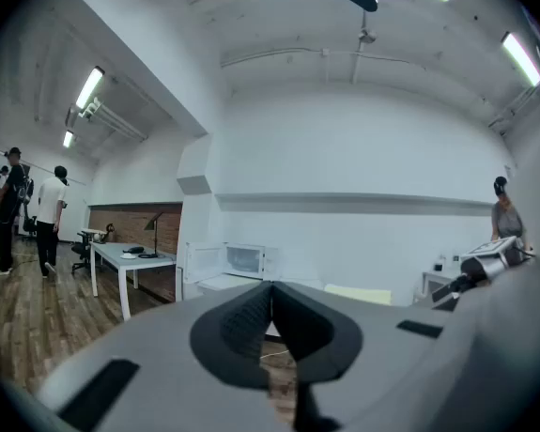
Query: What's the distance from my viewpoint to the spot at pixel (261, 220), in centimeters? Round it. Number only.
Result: 138
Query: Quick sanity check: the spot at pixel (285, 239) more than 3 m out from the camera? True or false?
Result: False
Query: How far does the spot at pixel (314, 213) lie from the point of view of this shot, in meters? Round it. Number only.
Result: 1.27
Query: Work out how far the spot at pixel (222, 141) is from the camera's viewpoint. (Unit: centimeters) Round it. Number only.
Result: 144
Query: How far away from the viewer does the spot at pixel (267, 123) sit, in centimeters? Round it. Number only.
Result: 138
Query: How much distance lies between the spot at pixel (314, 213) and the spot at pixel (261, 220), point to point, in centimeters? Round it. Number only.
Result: 51
